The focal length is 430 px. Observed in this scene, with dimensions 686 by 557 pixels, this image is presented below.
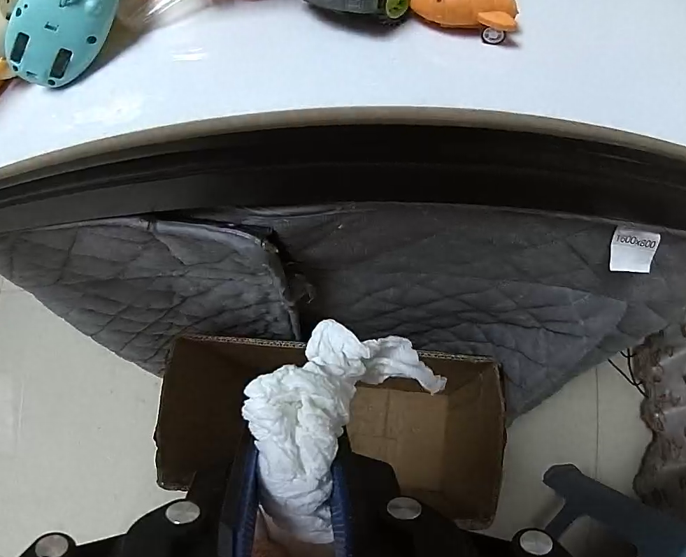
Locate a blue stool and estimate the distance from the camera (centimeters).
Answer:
(623, 532), 41.6 centimeters

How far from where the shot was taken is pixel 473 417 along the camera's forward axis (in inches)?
22.28

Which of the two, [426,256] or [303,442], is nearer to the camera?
[303,442]

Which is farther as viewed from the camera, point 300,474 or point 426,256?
point 426,256

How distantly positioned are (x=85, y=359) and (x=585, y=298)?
3.409ft

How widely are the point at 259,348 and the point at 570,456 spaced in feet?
2.23

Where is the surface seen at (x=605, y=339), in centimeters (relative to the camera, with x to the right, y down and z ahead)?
(28.0, 5.5, 39.3)

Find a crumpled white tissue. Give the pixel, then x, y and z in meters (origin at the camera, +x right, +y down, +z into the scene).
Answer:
(308, 421), at (-0.008, 0.033, 0.097)

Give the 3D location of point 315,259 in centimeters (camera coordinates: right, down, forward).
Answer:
(-2.0, -1.4, 31.2)

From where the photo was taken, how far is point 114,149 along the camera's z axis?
164 mm

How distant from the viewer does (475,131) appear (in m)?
0.15

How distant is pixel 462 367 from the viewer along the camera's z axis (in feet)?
1.63

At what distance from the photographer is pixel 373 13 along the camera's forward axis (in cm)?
15.4

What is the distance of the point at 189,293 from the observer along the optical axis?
1.282 ft

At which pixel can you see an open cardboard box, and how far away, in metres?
[428, 421], 0.783 metres

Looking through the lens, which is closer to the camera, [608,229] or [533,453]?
[608,229]

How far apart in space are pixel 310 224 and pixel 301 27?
11.6 centimetres

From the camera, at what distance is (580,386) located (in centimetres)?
79.3

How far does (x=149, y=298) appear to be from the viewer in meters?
0.40

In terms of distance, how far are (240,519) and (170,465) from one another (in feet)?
1.53
